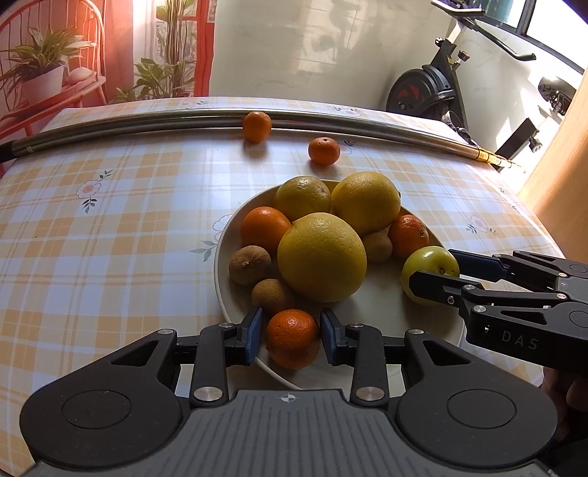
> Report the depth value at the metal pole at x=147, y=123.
roughly 30.4 cm
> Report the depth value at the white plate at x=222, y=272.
roughly 17.7 cm
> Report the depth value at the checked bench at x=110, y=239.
roughly 20.3 cm
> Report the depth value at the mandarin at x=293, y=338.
roughly 12.9 cm
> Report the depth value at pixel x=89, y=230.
roughly 20.3 cm
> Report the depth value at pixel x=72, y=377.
roughly 5.4 cm
